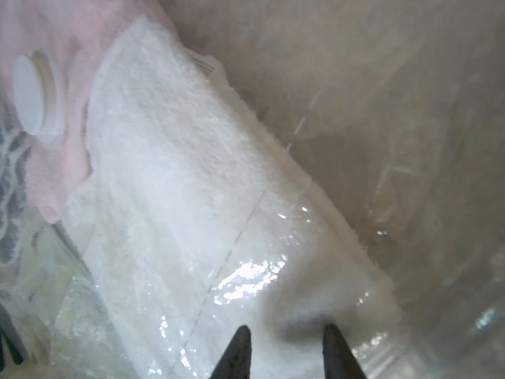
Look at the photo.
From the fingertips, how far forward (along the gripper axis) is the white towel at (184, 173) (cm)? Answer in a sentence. Along the gripper's pointing direction, the white towel at (184, 173) lies ahead of the fingertips by 2.7cm.
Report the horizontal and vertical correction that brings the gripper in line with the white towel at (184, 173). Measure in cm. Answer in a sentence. To point right at the white towel at (184, 173), I need to shift 4.0cm left and 5.5cm up.
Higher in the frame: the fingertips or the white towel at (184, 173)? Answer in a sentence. In the frame, the white towel at (184, 173) appears higher than the fingertips.
